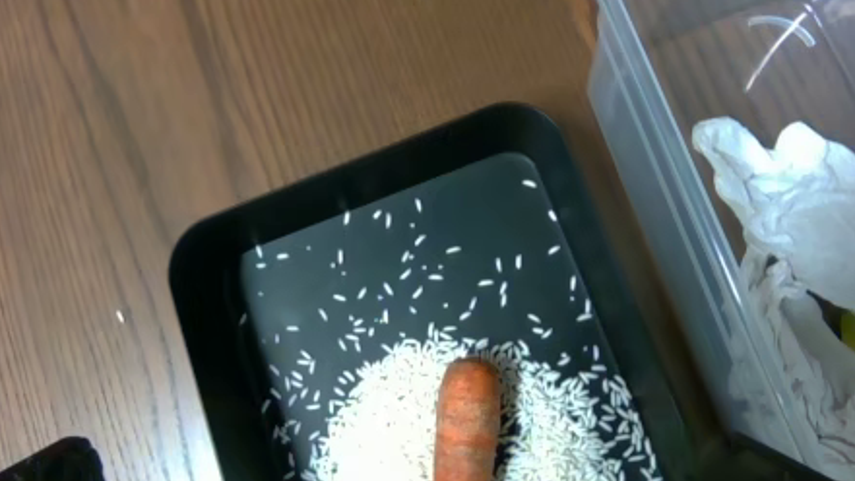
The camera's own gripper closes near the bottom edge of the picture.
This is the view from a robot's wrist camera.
Query: Could you work out how far sideways the hand must move to line up with the black tray near (460, 167)?
Options: right: 33 mm | left: 33 mm
Result: right: 33 mm
Query: Please estimate the fingertips' distance from the carrot near (470, 402).
Options: 120 mm | 177 mm | 82 mm | 56 mm
Result: 177 mm
